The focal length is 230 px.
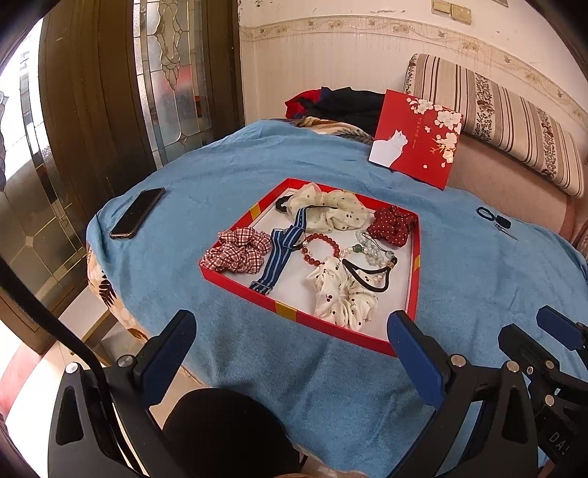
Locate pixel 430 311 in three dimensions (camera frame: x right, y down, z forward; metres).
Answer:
(0.183, 0.086, 0.250)

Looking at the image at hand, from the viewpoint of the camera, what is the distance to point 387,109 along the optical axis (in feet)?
1.645

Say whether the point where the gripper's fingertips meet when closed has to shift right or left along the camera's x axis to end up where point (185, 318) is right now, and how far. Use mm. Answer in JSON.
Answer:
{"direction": "left", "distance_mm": 51}

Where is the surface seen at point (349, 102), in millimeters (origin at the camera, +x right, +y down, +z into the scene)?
(215, -541, 708)

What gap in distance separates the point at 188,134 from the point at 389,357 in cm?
113.6

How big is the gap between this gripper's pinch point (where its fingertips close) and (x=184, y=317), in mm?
62

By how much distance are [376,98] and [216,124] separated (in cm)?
79.2

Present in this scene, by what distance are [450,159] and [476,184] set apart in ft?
0.528

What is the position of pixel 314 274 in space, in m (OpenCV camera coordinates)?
(0.024, 0.031, 0.248)

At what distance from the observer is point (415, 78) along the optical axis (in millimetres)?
470

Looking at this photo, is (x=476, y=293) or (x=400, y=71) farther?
(x=400, y=71)

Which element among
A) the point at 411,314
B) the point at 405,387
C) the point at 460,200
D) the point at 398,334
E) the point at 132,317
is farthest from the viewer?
the point at 460,200

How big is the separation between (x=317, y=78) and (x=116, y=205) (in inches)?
38.67

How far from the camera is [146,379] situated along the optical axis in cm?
5.6

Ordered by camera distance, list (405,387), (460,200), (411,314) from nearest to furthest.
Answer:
(405,387)
(411,314)
(460,200)

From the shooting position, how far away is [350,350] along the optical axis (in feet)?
0.712

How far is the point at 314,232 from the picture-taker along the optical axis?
1.122 feet

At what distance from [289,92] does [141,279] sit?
111.3 cm

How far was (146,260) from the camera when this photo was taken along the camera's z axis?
0.308 metres

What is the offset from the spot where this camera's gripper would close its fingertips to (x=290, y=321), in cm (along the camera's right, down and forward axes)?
(-0.2, 5.0, 11.2)

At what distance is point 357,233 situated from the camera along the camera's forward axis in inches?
13.46

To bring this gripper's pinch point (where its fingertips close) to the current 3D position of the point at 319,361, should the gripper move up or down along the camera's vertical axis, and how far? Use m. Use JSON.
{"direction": "down", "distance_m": 0.084}

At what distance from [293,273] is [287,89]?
1084mm

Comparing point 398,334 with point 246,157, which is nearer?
point 398,334

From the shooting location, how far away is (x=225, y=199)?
420mm

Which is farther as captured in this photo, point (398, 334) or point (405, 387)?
point (405, 387)

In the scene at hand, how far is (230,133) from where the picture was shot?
44.07 inches
